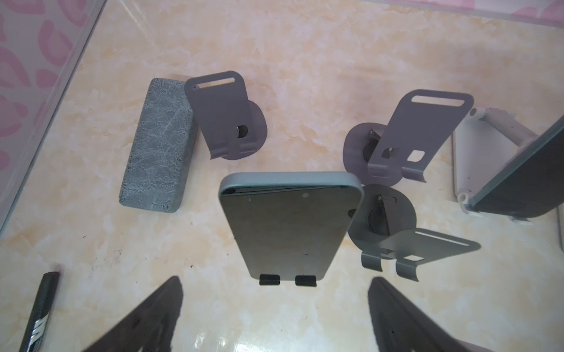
(1) Moving at the same steady speed straight from the camera, which could the gripper reach last, the grey block at column 155, row 176 or the teal-edged phone?
Solution: the grey block
(2) A robot ignoring depth compares the image sizes of the grey block at column 155, row 176 and the teal-edged phone. Would it overestimate or underestimate the true size of the grey block at column 155, row 176 relative to the teal-edged phone?
Solution: underestimate
(3) In image coordinates where x increases rightward, what sign, positive or negative, does the horizontal displacement from the grey block at column 155, row 176 to the teal-edged phone have?
Solution: positive
(4) To approach the grey block at column 155, row 176 from its side facing away from the gripper, should you come in from the right or left, in the camera's view?
Solution: left
